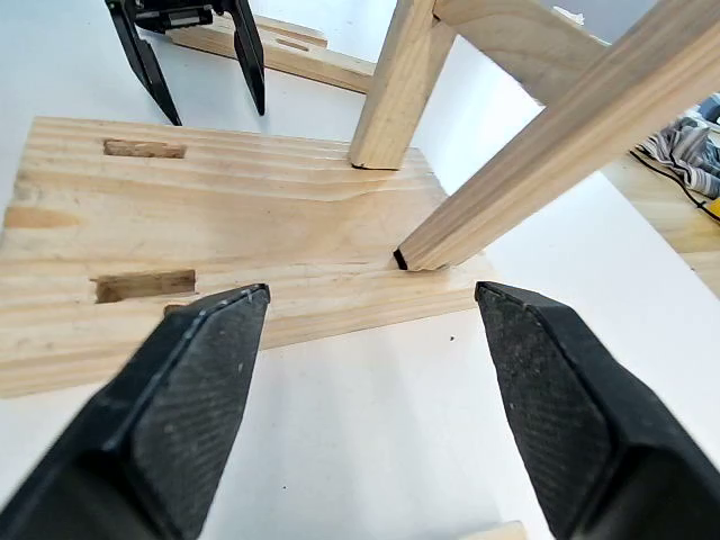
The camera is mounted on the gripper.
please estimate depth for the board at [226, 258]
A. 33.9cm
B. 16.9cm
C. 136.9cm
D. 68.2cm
B
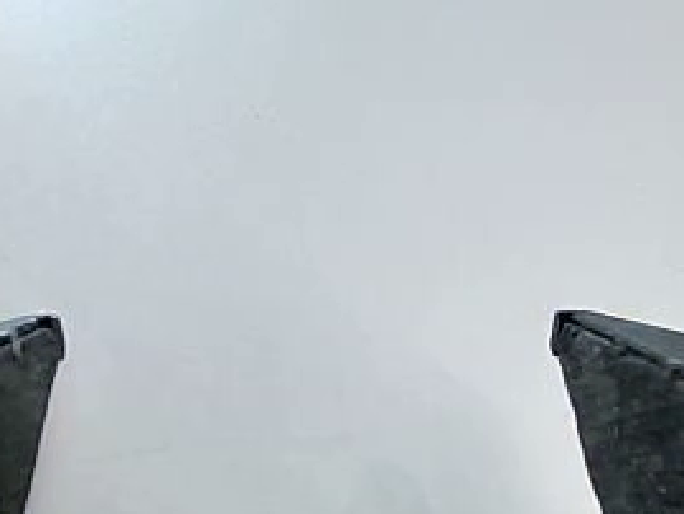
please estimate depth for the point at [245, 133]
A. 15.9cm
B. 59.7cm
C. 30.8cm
A
